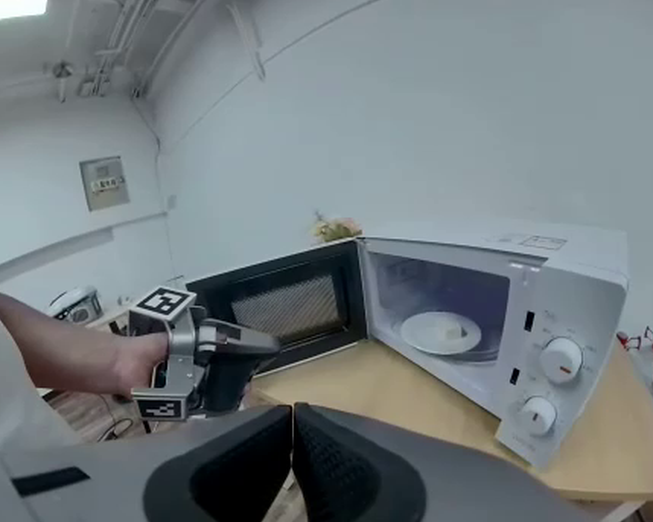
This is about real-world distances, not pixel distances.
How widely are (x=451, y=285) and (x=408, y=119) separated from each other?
2.674ft

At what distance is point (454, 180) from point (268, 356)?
41.28 inches

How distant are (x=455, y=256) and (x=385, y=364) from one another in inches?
10.29

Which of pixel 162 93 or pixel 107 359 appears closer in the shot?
pixel 107 359

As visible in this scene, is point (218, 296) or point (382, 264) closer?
point (218, 296)

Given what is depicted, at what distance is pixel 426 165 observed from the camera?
0.997 m

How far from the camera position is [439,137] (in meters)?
0.940

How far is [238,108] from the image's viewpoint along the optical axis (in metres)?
1.470

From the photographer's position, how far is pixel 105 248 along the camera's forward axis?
5.744ft

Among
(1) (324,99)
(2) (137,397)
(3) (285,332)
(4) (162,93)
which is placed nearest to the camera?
(2) (137,397)

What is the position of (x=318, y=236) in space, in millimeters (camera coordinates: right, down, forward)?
(-21, -72, 676)

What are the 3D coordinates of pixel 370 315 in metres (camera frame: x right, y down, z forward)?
(0.101, 0.122, 0.511)

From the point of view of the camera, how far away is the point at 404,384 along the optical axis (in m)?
0.374

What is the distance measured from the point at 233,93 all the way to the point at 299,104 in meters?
0.651

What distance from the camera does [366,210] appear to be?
119.8 centimetres

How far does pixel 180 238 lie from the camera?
7.384ft

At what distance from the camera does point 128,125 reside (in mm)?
1905

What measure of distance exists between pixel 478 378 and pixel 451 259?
18.5 centimetres

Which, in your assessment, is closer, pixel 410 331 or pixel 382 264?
pixel 410 331

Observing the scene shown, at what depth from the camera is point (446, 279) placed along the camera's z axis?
594 mm

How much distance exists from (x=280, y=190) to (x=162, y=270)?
6.100 ft

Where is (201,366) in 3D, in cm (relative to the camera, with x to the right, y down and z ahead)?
(-14.7, 12.4, 23.0)

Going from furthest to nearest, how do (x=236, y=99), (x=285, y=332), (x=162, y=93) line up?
(x=162, y=93) → (x=236, y=99) → (x=285, y=332)
